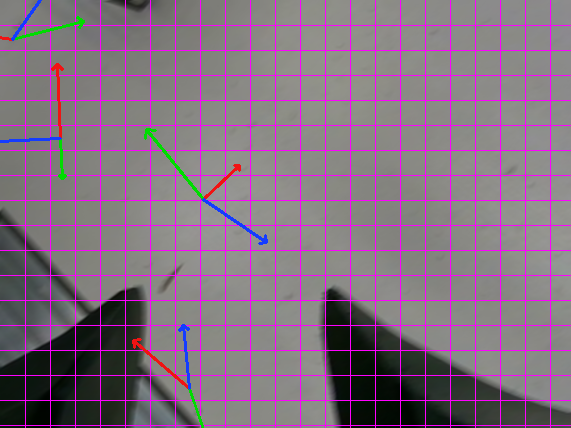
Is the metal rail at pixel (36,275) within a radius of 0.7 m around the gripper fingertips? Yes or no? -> Yes.
